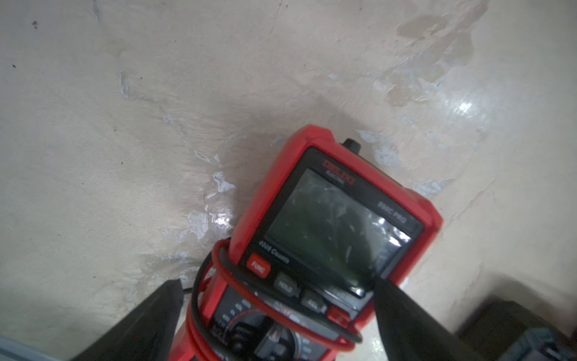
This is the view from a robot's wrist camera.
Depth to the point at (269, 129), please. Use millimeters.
133 millimeters
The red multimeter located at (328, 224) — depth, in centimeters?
9.1 centimeters
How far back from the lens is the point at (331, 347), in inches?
3.6 inches
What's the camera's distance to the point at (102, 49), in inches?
5.0 inches
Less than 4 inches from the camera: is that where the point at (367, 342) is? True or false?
false
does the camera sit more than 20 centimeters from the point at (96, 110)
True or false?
false
